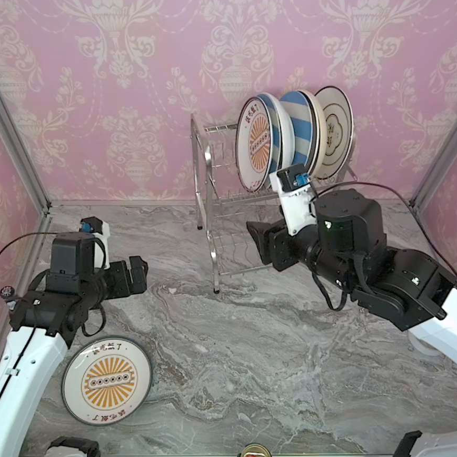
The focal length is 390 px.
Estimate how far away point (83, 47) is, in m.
0.901
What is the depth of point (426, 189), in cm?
119.5
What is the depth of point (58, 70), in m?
0.945
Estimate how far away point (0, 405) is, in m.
0.435
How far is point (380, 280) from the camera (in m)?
0.438
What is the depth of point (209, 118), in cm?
104.0
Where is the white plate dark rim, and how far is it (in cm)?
(339, 118), 83.8 cm
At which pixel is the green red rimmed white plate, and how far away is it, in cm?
(324, 135), 77.2 cm
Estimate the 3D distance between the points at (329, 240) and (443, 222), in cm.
89.2
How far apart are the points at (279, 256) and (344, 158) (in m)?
0.412
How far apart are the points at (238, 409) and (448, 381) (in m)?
0.480
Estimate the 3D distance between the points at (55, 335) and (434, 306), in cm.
44.5
